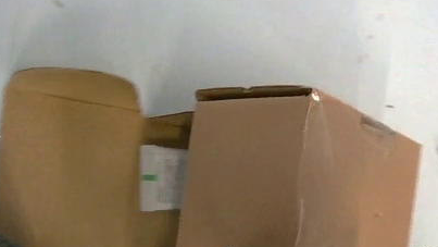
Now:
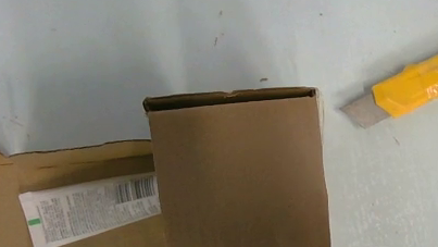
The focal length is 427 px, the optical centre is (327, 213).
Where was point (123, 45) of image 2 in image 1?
[280, 33]
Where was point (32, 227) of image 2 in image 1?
[145, 183]
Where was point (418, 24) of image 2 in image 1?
out of view
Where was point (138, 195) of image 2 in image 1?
hidden
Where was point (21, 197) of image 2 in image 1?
[143, 148]
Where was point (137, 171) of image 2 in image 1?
hidden
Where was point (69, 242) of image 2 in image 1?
[179, 206]
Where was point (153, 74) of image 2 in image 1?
[300, 69]
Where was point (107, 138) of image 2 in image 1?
hidden
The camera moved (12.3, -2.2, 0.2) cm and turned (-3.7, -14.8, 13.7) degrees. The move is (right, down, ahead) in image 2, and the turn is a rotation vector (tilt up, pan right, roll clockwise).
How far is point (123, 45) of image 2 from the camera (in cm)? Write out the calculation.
Match in image 1: (280, 33)
Lens distortion: small
With the camera's turn undone = (280, 33) rotated by (3.7, 14.8, -13.7) degrees = (344, 5)
Shift in x = 344 - 123 = 221 px
Pixels from centre = 344 - 327 = 17 px
Depth = (focal length · move right - pixels from centre · move ahead) / shift = (427 · 12.3 - 17 · 0.2) / 221 = (5252.1 - 3.4) / 221 = 5248.7 / 221 = 23.7 cm
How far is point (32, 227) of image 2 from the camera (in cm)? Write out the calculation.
Match in image 1: (145, 183)
Lens distortion: too large to triangulate
Depth by eye ≈ 23.3 cm
